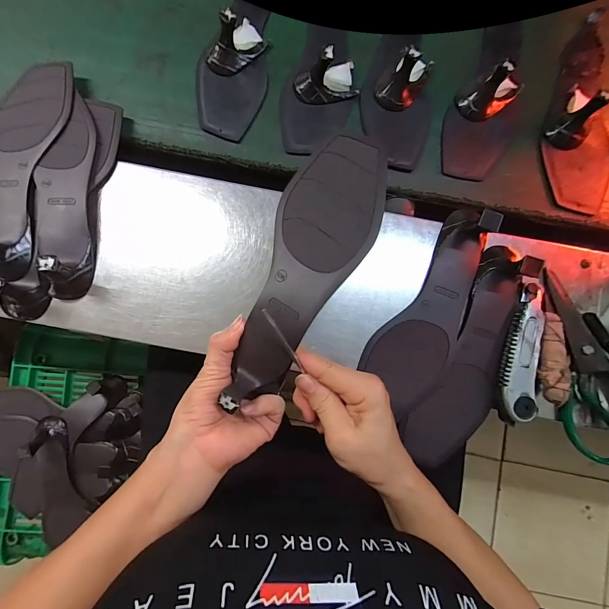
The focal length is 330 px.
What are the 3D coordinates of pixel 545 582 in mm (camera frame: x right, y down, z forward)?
(863, 1001, 1228)

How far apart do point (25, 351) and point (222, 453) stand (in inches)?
20.05

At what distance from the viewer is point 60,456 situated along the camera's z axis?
0.507 m

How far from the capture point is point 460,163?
1.342ft

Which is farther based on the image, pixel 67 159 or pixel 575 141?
pixel 575 141

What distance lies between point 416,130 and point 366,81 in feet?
0.289

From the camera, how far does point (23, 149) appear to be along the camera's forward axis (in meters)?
0.339

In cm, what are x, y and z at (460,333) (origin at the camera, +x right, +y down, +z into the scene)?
(17.1, 3.2, 36.8)

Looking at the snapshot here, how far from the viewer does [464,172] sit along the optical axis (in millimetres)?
408

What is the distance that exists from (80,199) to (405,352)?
1.276 feet

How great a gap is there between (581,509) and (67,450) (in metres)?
1.618

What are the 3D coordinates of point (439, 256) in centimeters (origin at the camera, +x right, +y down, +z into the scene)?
(15.0, -5.5, 37.4)

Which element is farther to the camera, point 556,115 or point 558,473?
point 558,473

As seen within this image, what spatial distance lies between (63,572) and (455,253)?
0.445 m

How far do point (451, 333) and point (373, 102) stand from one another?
0.970 ft

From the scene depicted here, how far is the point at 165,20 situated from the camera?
40.6 centimetres

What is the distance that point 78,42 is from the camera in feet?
1.289

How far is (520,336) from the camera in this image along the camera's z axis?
361mm

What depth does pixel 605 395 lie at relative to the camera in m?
0.376

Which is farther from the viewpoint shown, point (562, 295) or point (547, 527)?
point (547, 527)

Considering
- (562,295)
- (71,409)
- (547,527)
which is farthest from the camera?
(547,527)

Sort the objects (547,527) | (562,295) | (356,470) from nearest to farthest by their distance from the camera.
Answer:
(356,470), (562,295), (547,527)

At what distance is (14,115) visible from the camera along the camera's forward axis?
34.8cm
